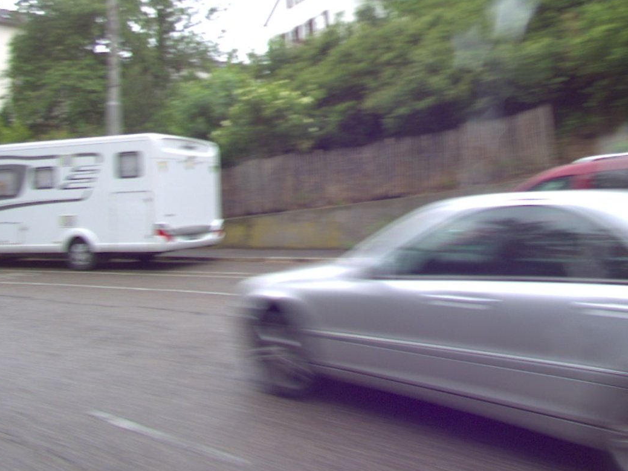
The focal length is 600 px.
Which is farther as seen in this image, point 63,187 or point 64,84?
point 64,84

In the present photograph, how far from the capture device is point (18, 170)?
45.0 ft

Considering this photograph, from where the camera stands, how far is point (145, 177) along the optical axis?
1244 centimetres

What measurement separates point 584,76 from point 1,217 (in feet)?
44.1

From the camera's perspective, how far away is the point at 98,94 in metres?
34.9

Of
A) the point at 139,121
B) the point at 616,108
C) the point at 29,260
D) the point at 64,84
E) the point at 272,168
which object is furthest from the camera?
the point at 64,84

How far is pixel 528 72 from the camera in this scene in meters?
14.1

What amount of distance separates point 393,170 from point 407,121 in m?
1.42

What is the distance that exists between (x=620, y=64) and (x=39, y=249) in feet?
43.3

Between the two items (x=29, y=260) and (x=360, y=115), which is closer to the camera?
(x=29, y=260)

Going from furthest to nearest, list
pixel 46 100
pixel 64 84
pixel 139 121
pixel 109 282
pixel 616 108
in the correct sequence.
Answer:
pixel 64 84 > pixel 46 100 > pixel 139 121 > pixel 616 108 > pixel 109 282

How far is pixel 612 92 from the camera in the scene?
1332cm

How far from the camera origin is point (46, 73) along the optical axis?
37650 mm

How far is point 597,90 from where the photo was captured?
48.9 feet

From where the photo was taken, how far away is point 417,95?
599 inches

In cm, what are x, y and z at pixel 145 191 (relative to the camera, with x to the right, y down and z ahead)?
(-337, -87, 1246)

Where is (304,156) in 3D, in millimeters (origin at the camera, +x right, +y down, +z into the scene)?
(-303, -2525, 19811)

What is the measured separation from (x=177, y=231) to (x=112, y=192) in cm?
152

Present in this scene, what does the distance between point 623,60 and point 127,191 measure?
35.4 feet

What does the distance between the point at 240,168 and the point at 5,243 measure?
8.32m

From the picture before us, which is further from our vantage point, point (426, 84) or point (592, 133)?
point (426, 84)

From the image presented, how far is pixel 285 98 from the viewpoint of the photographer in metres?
16.7

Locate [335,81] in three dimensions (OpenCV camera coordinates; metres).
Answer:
(0.68, -4.62, 18.31)
